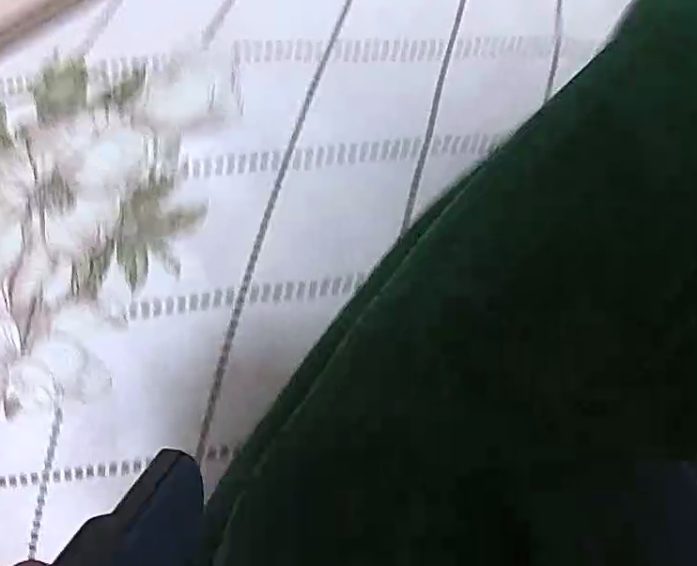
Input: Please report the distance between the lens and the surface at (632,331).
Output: It's 0.209 metres away.
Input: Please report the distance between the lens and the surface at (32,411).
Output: It's 0.208 metres away.
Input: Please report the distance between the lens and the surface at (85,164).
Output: It's 0.239 metres away.
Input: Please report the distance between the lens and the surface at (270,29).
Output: It's 0.267 metres away.
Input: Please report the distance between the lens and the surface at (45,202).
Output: It's 0.233 metres away.
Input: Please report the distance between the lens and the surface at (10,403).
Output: It's 0.208 metres away.
